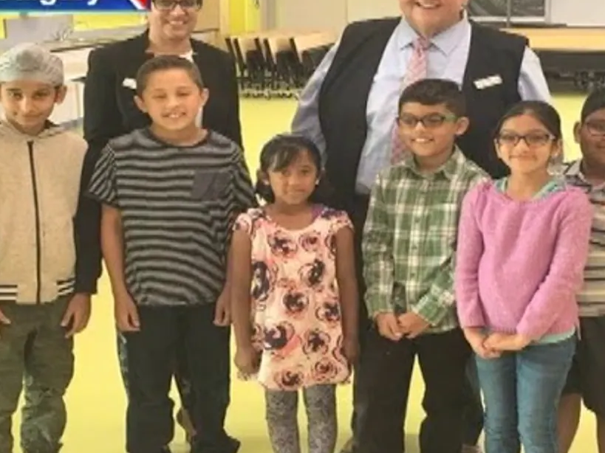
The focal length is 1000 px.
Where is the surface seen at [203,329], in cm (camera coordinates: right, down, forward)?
(-26, 27, 267)

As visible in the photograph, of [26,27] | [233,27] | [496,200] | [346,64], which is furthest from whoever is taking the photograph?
[233,27]

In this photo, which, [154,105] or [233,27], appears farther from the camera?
[233,27]

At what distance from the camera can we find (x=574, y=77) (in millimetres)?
13147

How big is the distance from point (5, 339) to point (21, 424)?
317 mm

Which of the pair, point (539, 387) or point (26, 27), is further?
point (26, 27)

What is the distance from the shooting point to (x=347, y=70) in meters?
2.74

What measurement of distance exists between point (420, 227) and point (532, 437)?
568 millimetres

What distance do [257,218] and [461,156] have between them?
1.75 feet

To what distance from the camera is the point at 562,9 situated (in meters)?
15.7

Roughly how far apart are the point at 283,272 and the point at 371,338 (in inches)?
11.7

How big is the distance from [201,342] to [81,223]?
17.4 inches

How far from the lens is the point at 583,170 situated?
241cm

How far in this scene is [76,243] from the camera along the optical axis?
262 cm

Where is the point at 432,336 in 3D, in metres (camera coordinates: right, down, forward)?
(0.32, 0.28, 2.48)

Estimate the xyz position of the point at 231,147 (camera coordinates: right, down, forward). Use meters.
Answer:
(-0.18, -0.21, 2.63)

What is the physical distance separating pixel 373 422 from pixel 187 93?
97 cm

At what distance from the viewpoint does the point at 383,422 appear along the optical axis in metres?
2.60

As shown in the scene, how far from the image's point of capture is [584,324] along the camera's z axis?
2.36 metres

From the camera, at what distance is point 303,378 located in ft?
8.32

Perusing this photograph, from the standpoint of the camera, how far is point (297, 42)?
499 inches

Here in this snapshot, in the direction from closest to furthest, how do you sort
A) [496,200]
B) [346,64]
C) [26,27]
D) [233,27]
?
[496,200] → [346,64] → [26,27] → [233,27]

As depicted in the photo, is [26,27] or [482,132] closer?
[482,132]
